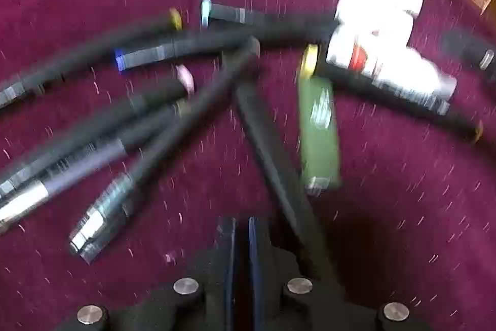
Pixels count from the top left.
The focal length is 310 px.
- Exceeds 0.84 centimetres in width: the green lighter?
- Yep
- Depth of the purple cloth from the viewer? Say it as you would aloud.
- Sixteen centimetres
- Can you tell how far the green lighter is from the camera? Say it as you would aloud.
- Sixteen centimetres
